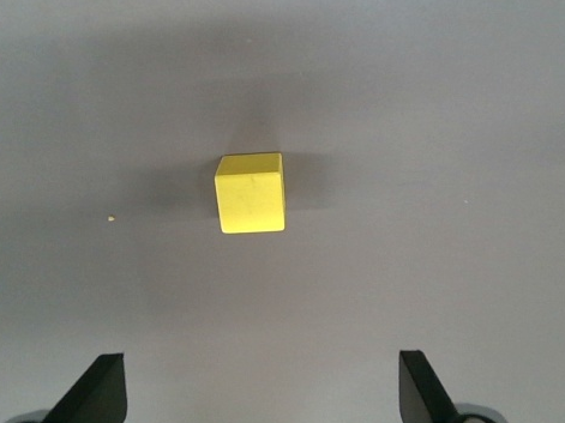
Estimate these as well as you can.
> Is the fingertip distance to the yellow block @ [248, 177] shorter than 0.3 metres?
yep
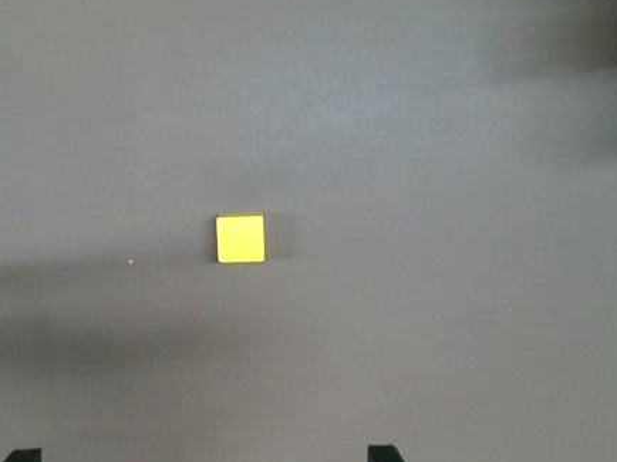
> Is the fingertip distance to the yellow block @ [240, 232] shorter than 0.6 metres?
yep
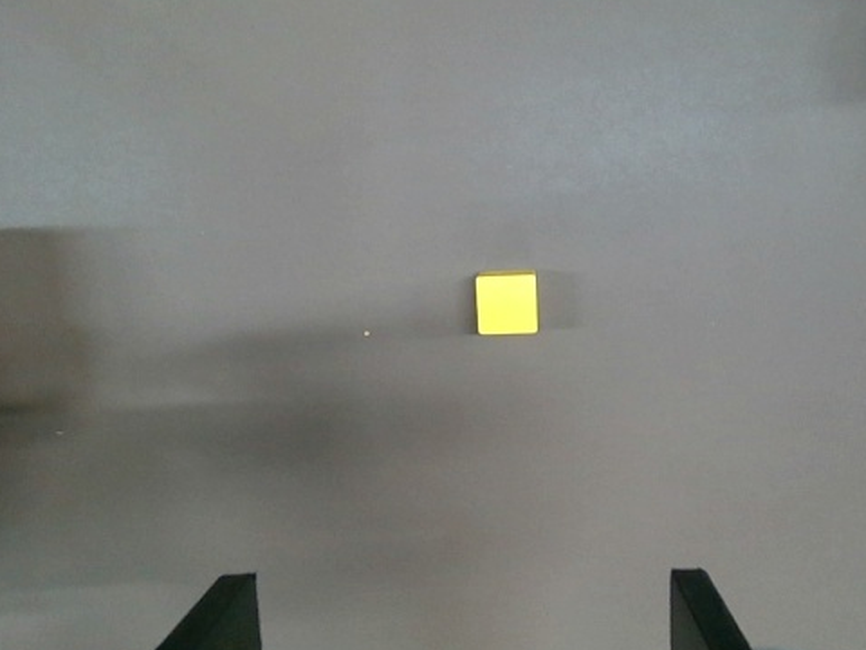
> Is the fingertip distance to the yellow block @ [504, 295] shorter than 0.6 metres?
yep
